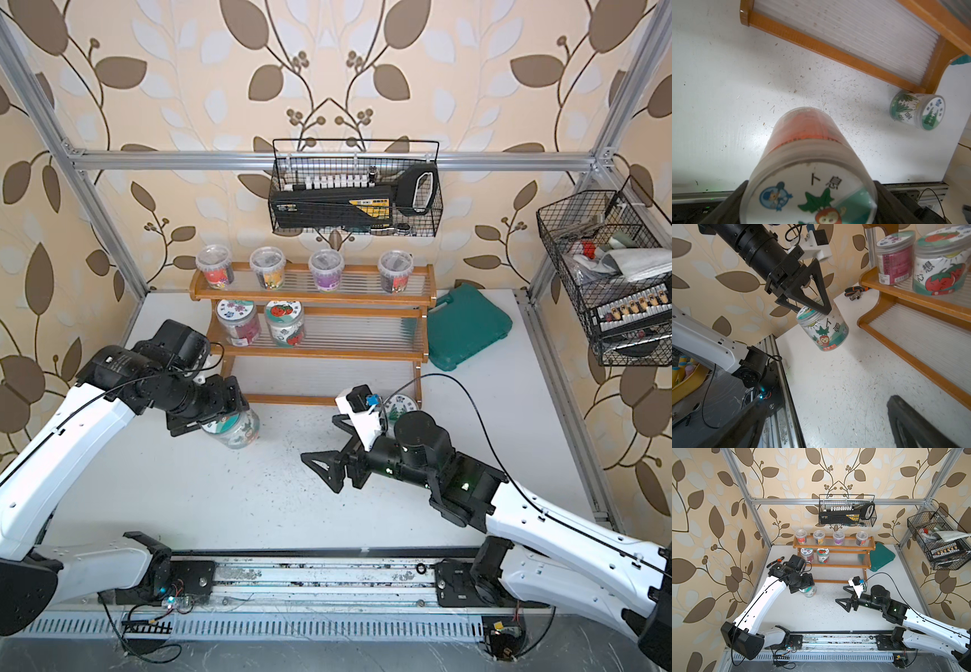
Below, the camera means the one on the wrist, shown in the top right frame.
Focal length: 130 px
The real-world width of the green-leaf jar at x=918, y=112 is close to 0.076 m.
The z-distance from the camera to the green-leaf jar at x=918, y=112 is 0.300 m.
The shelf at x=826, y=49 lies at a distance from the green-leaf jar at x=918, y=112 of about 0.251 m.
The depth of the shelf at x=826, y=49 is 0.267 m.
